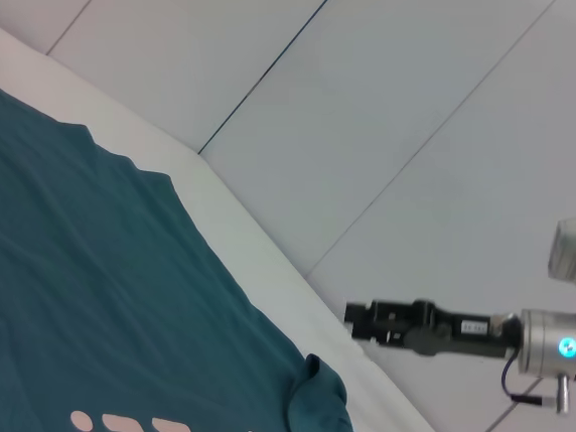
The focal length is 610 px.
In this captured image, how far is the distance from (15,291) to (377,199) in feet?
2.395

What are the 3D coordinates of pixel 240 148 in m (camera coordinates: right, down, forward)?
(-0.095, -0.134, 1.217)

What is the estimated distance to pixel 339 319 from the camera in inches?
39.18

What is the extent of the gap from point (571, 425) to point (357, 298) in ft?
1.152

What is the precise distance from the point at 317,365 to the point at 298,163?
2.044 ft

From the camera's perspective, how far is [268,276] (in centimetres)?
87.6

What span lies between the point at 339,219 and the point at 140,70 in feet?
1.417

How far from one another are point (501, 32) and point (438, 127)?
170 millimetres

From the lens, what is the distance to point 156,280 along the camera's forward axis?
54.9cm

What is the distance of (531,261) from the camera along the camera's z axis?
34.23 inches

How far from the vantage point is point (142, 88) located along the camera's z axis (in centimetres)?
109.6

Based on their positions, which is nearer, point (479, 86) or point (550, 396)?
point (550, 396)

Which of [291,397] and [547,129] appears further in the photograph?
[547,129]

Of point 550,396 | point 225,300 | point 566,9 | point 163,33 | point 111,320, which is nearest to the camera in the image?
point 111,320

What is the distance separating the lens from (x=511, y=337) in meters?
0.585

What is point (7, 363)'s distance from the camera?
30.7cm

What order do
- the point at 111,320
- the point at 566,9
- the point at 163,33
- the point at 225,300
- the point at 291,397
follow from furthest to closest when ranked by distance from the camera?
the point at 163,33, the point at 566,9, the point at 225,300, the point at 291,397, the point at 111,320

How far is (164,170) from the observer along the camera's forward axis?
0.923 meters

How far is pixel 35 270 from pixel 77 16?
66.8 centimetres

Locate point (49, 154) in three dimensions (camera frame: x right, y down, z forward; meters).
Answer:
(-0.235, -0.061, 0.608)

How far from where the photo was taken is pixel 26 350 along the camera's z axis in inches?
13.21

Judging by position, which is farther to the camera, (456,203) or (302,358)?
(456,203)

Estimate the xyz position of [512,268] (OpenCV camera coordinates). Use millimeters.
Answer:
(319, 75, 881)
